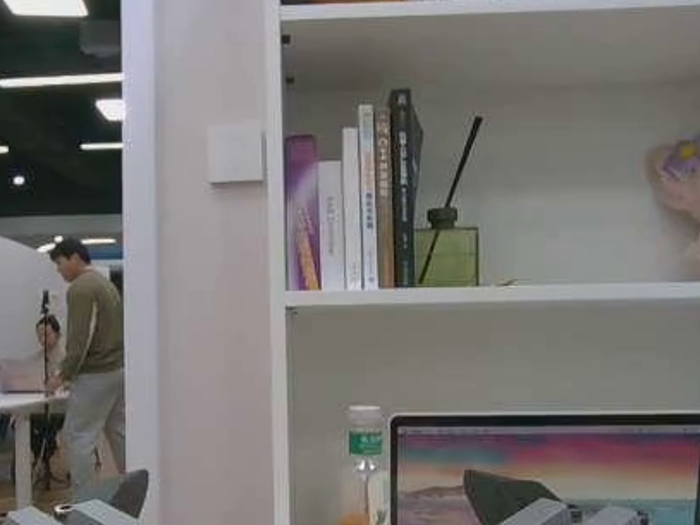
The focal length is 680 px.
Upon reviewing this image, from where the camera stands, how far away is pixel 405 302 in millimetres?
811

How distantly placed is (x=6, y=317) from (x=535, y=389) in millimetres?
6299

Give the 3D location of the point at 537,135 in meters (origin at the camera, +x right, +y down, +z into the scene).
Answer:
(0.282, -0.192, 1.094)

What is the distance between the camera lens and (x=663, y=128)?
1.105 metres

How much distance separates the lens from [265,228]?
1.065 meters

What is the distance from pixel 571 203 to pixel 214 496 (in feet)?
2.332

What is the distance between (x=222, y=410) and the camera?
103.0 cm

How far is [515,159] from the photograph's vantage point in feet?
3.570

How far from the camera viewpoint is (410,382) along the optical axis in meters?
1.038

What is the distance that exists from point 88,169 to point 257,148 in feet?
19.514

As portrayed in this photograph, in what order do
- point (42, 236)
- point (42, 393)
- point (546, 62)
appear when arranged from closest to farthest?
point (546, 62) → point (42, 393) → point (42, 236)

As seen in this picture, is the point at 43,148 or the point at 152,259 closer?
the point at 152,259

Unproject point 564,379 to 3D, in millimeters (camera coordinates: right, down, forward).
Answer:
(322, 179, 1052)

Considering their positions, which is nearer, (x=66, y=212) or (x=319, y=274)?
(x=319, y=274)

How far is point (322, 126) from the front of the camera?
107.4 cm

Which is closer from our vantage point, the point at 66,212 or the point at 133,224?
the point at 133,224

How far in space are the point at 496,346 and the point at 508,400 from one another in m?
0.083

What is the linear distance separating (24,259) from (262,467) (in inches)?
256.11

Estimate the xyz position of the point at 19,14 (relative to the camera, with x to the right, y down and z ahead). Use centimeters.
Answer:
(-284.2, -213.6, 573.0)

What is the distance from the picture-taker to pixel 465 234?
36.75 inches

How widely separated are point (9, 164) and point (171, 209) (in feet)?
21.235

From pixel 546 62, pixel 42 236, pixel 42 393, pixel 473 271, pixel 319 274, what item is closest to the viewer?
pixel 319 274

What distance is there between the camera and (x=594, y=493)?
0.668m
